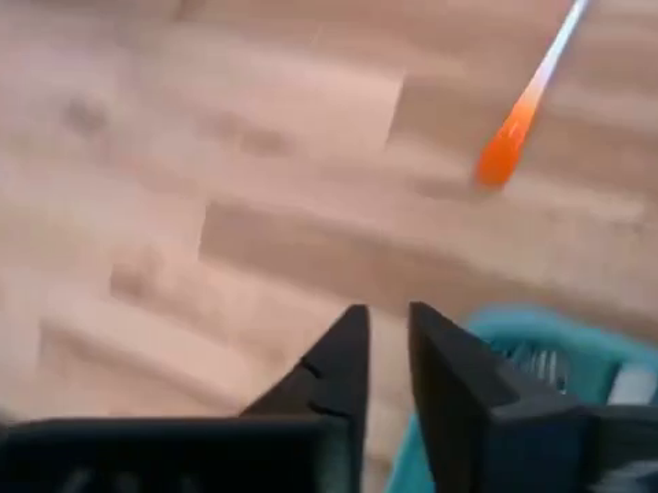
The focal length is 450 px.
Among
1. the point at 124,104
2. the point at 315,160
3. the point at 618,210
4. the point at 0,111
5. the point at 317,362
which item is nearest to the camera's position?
the point at 317,362

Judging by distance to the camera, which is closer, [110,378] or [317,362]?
[317,362]

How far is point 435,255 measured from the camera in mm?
250

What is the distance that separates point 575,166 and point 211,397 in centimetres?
27.0

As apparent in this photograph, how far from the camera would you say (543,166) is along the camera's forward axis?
0.742 feet

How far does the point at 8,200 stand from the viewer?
0.344 metres

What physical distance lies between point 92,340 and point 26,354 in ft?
0.236

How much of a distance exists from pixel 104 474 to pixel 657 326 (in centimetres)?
26.3

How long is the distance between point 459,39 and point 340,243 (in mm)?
129

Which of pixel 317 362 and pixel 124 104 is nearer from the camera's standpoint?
pixel 317 362

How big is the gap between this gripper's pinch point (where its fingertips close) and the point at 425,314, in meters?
0.014

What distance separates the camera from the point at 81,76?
30.7cm

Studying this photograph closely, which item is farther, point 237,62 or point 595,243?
point 237,62

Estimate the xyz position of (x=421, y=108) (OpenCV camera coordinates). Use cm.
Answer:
(5.1, -7.5, 24.1)

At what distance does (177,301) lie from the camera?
0.311m

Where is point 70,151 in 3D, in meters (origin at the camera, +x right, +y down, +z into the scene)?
(-0.182, -0.067, 0.319)

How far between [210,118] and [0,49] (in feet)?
0.581

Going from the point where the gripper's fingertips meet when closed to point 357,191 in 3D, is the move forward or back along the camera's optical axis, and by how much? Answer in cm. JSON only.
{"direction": "forward", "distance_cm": 15.1}

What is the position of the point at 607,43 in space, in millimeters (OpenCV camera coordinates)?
(135, -99, 209)

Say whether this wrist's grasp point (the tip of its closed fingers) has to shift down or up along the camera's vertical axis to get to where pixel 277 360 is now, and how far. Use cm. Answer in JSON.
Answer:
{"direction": "down", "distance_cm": 5.6}

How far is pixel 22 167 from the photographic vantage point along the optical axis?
1.100 feet

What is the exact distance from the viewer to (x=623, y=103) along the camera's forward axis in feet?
0.692

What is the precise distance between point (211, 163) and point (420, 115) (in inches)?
5.24

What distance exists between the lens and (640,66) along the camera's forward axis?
20.6 centimetres

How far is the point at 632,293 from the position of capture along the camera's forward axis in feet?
0.726

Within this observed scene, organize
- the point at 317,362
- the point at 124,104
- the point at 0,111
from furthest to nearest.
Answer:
the point at 0,111, the point at 124,104, the point at 317,362

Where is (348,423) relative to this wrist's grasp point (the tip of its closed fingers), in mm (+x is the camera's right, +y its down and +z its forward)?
(-12, 4, -52)
